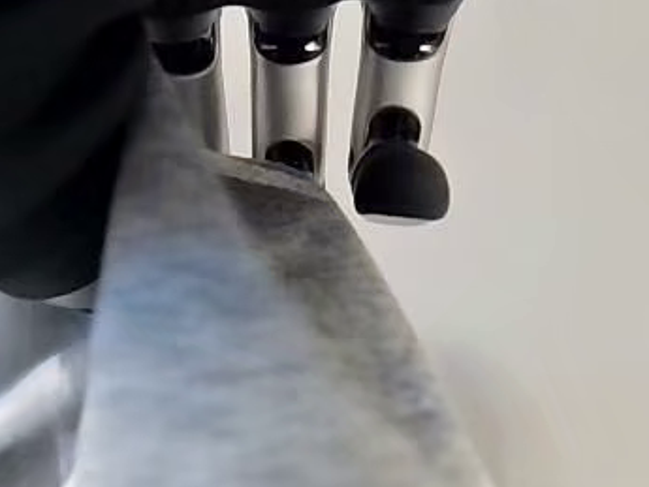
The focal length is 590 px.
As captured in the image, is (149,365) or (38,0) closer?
(38,0)

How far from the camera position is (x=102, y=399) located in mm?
69

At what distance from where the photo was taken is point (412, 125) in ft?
0.470

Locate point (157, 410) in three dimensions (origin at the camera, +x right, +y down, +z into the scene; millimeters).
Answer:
(-19, 19, 68)

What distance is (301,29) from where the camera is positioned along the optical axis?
0.370 ft

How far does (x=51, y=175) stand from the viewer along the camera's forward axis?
2.72 inches

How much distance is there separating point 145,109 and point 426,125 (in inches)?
3.29

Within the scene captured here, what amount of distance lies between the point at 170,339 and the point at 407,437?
31 mm

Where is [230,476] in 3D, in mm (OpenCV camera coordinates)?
(-10, 25, 64)

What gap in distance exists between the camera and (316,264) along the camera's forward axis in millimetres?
89

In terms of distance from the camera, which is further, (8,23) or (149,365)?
(149,365)

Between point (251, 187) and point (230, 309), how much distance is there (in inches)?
1.15

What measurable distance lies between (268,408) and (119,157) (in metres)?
0.041

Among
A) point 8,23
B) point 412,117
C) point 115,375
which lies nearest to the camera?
point 8,23

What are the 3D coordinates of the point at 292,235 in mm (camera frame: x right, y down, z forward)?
(-5, -1, 91)

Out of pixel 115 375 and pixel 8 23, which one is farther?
pixel 115 375

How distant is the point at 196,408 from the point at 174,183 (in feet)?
0.108

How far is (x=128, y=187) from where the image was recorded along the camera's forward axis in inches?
3.26

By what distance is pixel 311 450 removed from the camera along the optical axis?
67mm

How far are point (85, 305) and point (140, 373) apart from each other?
0.109 ft

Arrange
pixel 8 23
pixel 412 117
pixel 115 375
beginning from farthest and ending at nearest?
1. pixel 412 117
2. pixel 115 375
3. pixel 8 23

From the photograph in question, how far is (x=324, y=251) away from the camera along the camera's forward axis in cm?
9.2

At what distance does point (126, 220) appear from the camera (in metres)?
0.082
